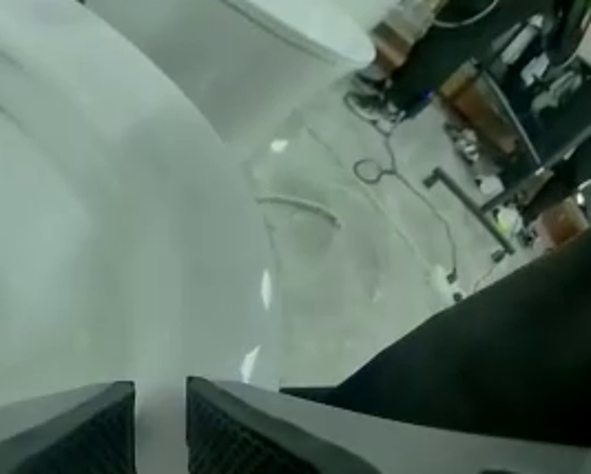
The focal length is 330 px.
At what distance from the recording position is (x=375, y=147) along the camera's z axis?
1.45 m

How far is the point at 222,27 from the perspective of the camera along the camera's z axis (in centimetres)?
50.1

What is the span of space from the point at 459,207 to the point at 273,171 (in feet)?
3.69

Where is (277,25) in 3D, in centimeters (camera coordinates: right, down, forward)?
(-0.7, -32.7, 48.6)

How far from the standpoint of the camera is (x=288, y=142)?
1.09 meters

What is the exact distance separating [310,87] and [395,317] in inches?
27.67

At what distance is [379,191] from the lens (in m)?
1.29

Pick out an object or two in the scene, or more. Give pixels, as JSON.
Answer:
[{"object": "white seat", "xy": [162, 227]}]

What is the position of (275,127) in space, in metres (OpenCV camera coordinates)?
(-0.035, -0.239, 0.734)

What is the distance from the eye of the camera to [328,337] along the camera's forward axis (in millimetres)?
849

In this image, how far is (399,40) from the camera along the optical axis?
233.3 cm

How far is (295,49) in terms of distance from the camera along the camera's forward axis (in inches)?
20.26

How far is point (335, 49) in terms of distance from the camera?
549 millimetres

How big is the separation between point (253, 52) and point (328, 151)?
0.70m

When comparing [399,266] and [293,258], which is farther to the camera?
[399,266]

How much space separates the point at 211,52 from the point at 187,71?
7.2cm

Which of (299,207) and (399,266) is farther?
(399,266)
